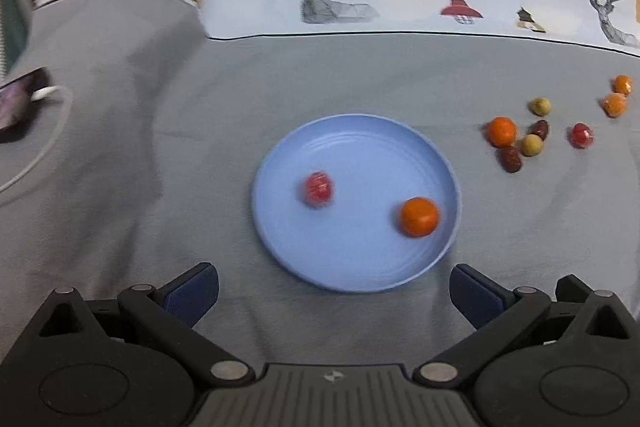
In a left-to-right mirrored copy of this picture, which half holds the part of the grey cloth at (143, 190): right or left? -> Right.
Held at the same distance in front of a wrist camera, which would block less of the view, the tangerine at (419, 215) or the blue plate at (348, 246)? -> The tangerine.
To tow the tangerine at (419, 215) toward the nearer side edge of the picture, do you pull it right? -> Yes.
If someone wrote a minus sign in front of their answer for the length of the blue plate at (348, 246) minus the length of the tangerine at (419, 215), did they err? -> Yes.
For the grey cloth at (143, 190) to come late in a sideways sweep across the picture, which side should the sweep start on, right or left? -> Right.
